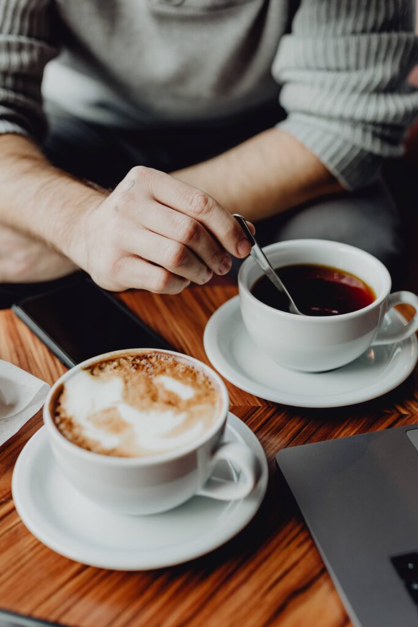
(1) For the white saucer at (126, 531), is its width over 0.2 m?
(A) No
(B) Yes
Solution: A
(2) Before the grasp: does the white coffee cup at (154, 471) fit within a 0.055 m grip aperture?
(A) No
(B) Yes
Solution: A
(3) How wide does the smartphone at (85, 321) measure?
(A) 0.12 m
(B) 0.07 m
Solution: B
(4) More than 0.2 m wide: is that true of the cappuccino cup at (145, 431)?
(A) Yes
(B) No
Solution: B
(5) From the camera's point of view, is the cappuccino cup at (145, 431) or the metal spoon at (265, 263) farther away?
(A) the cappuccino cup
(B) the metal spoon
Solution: B
